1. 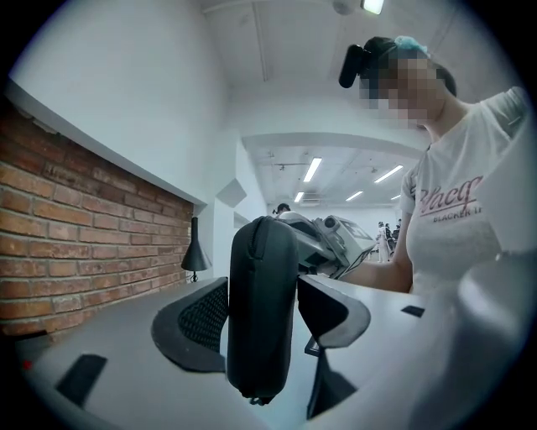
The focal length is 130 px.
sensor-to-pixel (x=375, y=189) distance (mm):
3189
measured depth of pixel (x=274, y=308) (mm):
87
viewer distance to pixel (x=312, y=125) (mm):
1071
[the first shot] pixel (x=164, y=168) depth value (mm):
510
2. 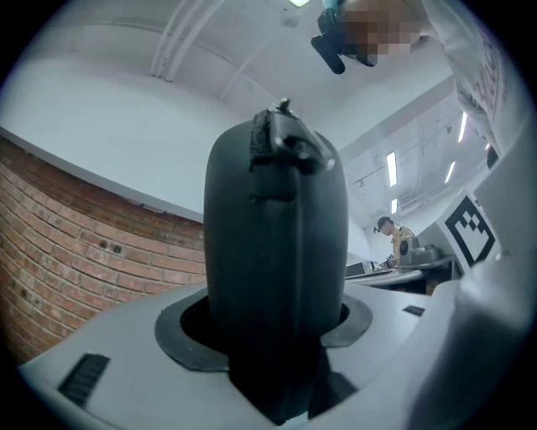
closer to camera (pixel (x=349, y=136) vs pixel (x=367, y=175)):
pixel (x=349, y=136)
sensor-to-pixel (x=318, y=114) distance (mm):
1403
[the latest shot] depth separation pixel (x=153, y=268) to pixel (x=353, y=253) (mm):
1503
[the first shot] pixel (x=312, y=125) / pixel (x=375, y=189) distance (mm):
3605
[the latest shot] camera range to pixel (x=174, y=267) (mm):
480
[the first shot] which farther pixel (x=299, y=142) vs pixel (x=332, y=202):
pixel (x=332, y=202)
